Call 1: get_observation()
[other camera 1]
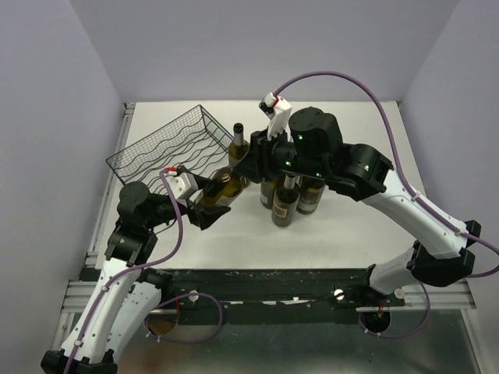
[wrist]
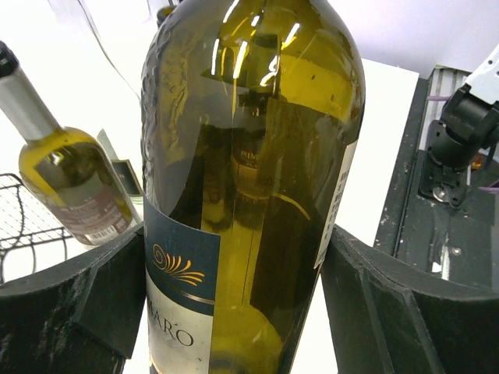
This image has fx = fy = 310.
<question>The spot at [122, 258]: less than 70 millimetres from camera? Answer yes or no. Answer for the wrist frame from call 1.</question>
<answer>no</answer>
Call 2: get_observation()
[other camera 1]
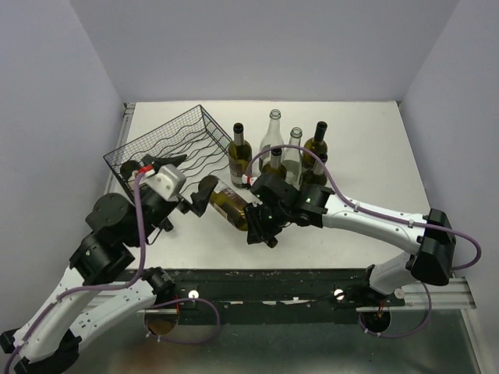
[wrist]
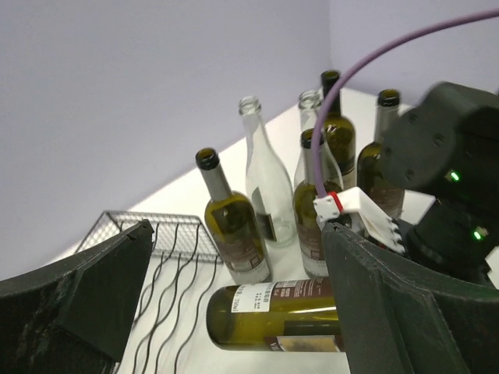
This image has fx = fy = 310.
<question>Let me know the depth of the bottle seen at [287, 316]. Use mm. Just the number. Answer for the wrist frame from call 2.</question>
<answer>312</answer>
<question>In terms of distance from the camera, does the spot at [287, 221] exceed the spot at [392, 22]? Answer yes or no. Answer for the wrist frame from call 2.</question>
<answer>no</answer>
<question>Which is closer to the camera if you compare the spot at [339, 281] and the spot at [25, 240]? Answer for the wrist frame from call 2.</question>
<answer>spot at [339, 281]</answer>
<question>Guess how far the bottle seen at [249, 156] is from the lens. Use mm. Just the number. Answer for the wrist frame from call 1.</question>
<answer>83</answer>
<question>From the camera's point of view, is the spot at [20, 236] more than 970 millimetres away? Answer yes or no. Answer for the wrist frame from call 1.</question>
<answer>no</answer>
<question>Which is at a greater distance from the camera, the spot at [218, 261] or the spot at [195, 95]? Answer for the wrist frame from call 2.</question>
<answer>spot at [195, 95]</answer>
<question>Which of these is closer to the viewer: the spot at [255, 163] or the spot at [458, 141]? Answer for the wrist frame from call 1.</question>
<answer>spot at [255, 163]</answer>
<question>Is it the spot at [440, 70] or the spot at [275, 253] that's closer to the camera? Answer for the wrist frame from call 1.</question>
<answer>spot at [275, 253]</answer>
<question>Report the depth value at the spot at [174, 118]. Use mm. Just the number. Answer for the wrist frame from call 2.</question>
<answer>756</answer>
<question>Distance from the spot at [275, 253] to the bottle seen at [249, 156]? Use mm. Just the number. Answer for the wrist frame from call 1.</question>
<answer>32</answer>
